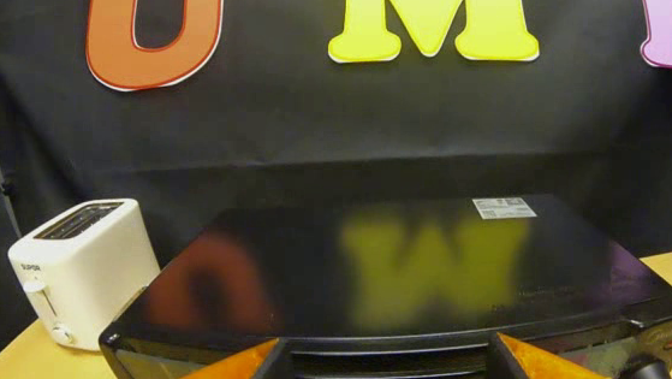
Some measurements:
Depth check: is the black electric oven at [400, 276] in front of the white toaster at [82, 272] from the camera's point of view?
yes

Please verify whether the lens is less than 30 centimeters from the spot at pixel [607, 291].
yes

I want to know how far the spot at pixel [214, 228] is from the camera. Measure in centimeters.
28.3 centimeters from the camera.

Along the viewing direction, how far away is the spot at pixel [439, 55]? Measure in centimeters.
Roughly 51.7 centimeters from the viewpoint.

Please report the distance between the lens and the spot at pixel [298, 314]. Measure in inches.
Somewhere near 6.7 inches.

